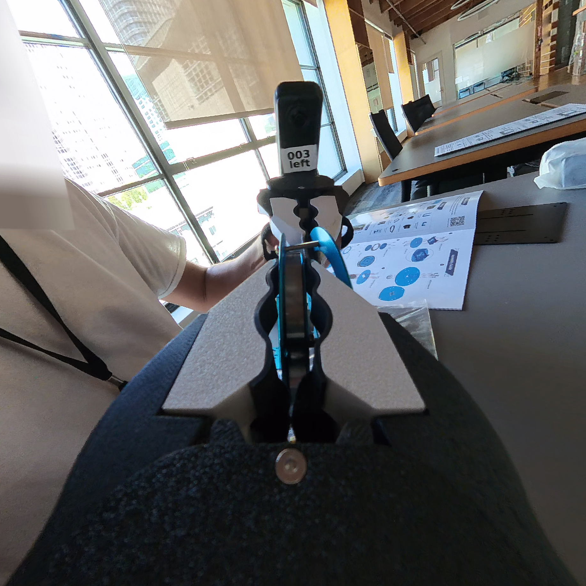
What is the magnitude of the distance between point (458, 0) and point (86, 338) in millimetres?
8037

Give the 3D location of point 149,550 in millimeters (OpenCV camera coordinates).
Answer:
(-22, 40, 41)

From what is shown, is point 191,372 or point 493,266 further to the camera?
point 493,266

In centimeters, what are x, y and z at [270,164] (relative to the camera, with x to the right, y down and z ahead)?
(-27.1, -152.7, 300.1)

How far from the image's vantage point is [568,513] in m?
0.13

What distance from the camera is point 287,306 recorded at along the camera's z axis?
122mm

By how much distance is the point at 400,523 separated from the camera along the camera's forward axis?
0.141 feet

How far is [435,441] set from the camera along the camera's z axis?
57 millimetres

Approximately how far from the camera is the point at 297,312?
0.12 meters

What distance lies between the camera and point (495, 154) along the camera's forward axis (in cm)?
80.8

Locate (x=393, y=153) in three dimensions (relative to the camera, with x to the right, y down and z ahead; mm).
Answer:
(561, -784, 1405)

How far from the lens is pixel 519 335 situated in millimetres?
228

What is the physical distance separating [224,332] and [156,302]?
35.8 centimetres

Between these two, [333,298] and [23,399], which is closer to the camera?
[333,298]

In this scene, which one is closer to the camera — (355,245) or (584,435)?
(584,435)

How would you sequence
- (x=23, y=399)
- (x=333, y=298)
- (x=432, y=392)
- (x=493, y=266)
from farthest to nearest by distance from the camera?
(x=493, y=266) > (x=23, y=399) > (x=333, y=298) > (x=432, y=392)

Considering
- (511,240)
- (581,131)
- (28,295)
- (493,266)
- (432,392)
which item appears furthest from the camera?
(581,131)

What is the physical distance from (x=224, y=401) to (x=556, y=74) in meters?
7.65

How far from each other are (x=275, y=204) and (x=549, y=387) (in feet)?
0.84

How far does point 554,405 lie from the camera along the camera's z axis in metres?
0.17

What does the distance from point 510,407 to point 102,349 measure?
0.40 m

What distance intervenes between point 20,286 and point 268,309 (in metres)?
0.31

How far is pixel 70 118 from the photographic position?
1507 millimetres
